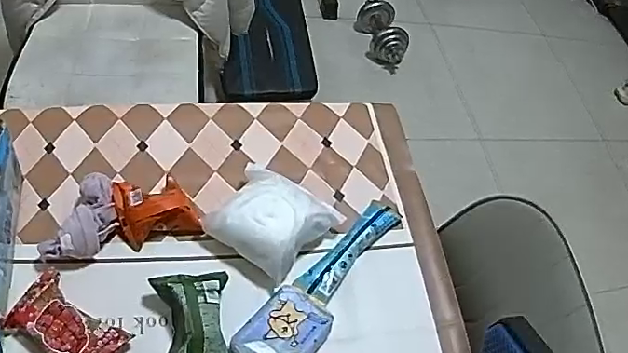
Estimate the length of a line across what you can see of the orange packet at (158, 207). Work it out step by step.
Actual size ≈ 8.6 cm
Edge pixels: (116, 218), (192, 200)
Size in pixels = sqrt((192 - 116)^2 + (218 - 200)^2) = 78 px
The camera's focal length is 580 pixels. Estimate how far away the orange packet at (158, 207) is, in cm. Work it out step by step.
Depth = focal length * actual size / size in pixels = 580 * 8.6 / 78 = 63.9 cm
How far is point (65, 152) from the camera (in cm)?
68.7
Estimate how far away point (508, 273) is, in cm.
57.4
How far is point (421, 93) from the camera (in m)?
1.843
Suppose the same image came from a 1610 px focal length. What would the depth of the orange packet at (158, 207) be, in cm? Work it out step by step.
Depth = focal length * actual size / size in pixels = 1610 * 8.6 / 78 = 177.5 cm
